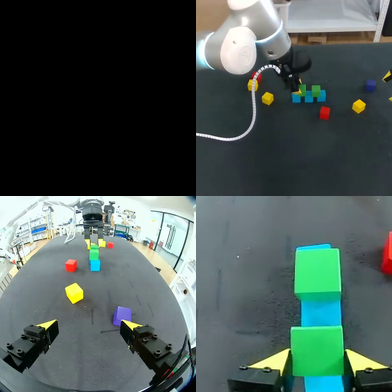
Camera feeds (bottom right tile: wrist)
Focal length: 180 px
depth of the green cube at (317, 351)
Measure in cm. Roughly is fine. Answer in JSON.
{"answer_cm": 10}
What's the minimum gripper opening that fits around the green cube at (317, 351)? Measure in cm. Roughly is fine. Answer in JSON.
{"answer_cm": 3}
